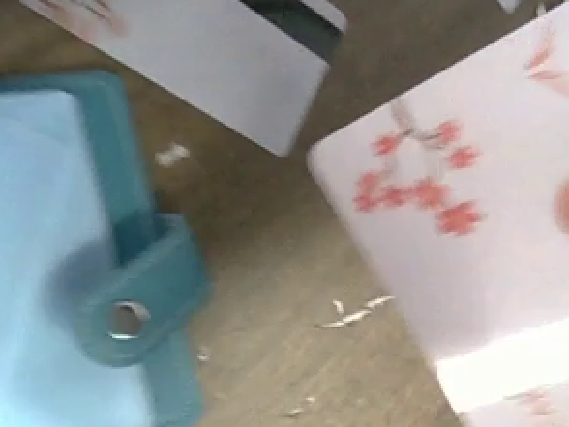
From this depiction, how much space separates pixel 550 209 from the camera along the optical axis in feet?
0.385

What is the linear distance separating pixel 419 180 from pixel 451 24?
17.9 cm

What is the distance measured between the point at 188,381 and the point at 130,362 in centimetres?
3.4

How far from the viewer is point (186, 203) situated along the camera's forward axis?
236mm

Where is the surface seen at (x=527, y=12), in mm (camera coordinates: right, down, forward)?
(96, -80, 296)

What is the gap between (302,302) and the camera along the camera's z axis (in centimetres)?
25.2

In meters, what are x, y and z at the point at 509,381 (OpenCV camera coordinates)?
(0.039, 0.029, 0.125)

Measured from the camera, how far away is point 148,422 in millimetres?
219

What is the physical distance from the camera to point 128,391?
0.706ft

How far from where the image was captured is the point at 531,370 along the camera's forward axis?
0.408 ft

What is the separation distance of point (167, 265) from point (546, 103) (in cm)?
12.3

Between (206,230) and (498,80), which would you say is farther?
(206,230)

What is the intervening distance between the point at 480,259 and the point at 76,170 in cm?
12.7

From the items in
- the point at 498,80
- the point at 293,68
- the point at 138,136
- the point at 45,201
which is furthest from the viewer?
the point at 293,68

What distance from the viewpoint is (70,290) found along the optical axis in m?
0.209

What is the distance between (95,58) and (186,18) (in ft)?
0.098

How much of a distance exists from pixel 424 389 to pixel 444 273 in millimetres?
164

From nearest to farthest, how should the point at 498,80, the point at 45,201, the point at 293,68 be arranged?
1. the point at 498,80
2. the point at 45,201
3. the point at 293,68

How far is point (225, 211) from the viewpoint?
9.48 inches

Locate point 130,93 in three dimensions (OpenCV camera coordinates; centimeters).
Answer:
(-4.3, -3.4, 22.9)

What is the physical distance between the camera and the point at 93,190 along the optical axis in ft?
0.701

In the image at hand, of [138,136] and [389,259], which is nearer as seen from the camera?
[389,259]
